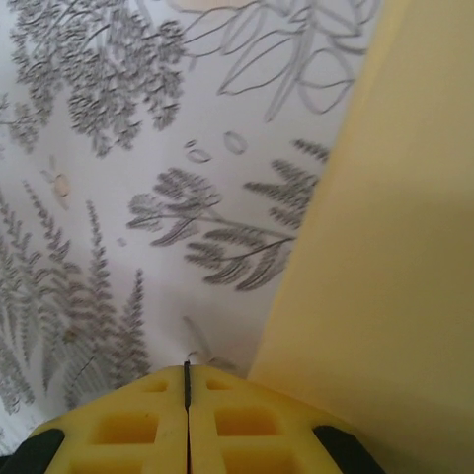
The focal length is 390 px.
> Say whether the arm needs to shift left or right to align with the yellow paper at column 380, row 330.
right
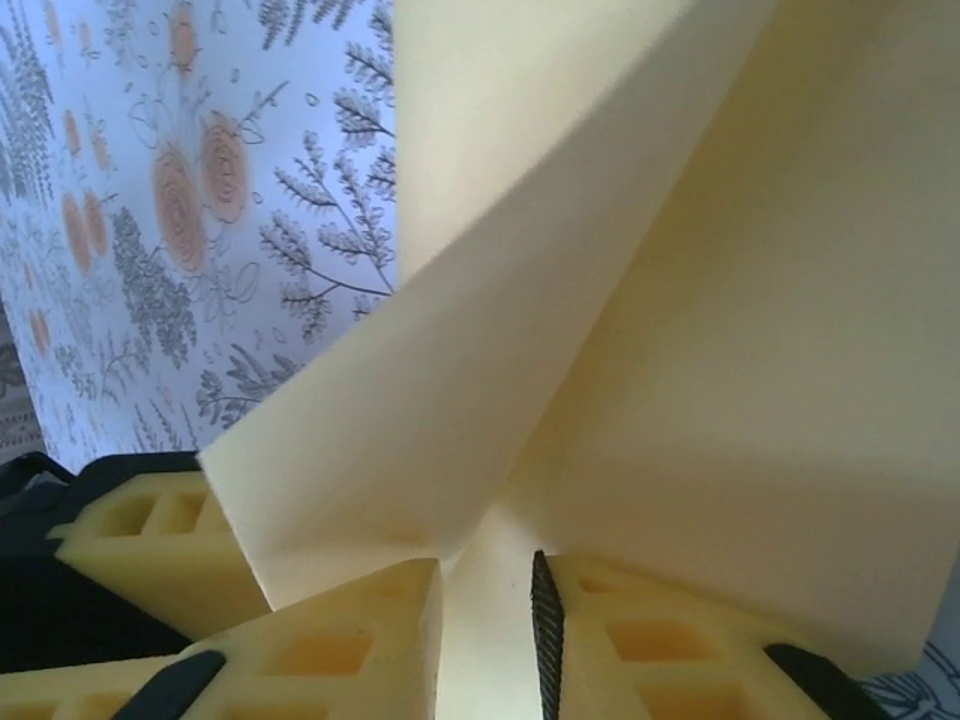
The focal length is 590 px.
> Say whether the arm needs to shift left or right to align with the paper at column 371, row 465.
left
